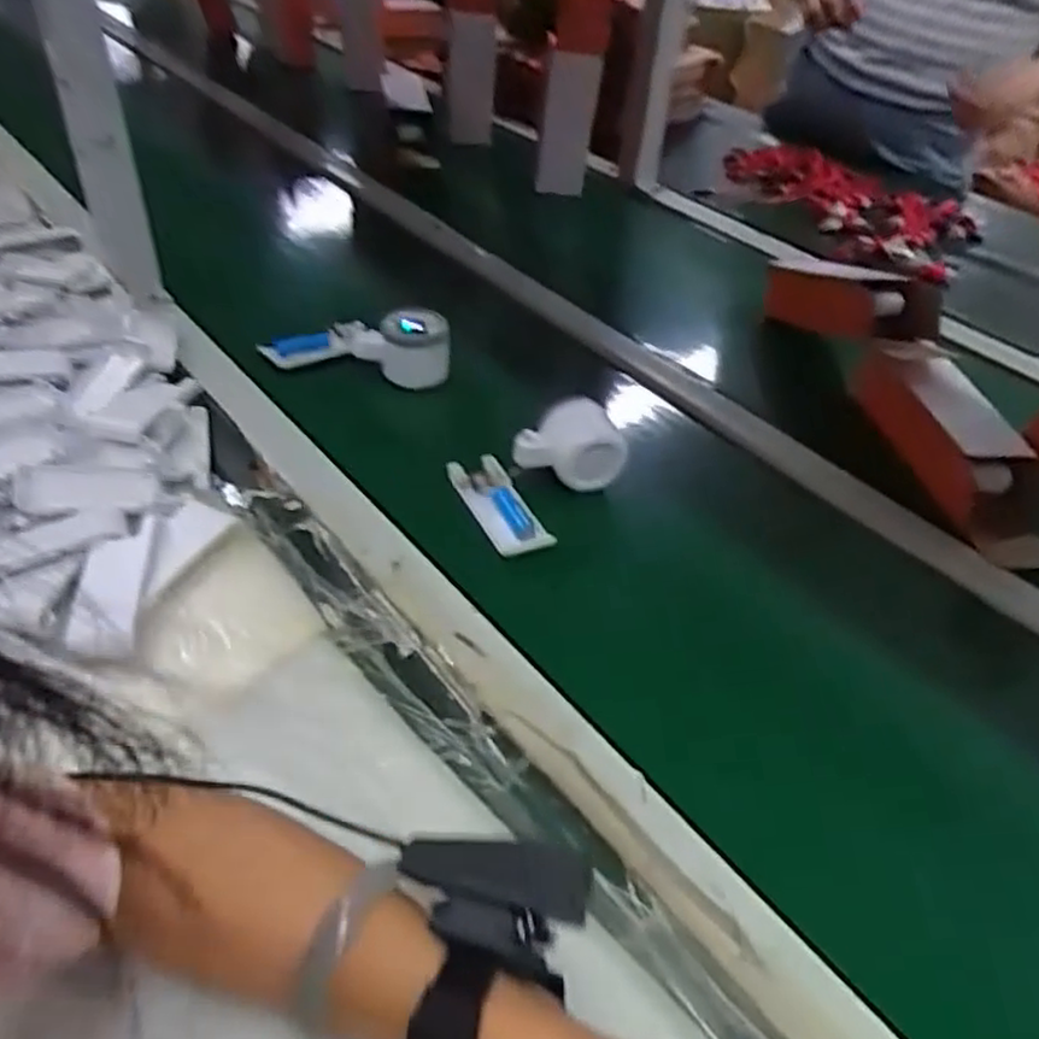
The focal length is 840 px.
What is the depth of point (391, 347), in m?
0.749
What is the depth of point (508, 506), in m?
0.612
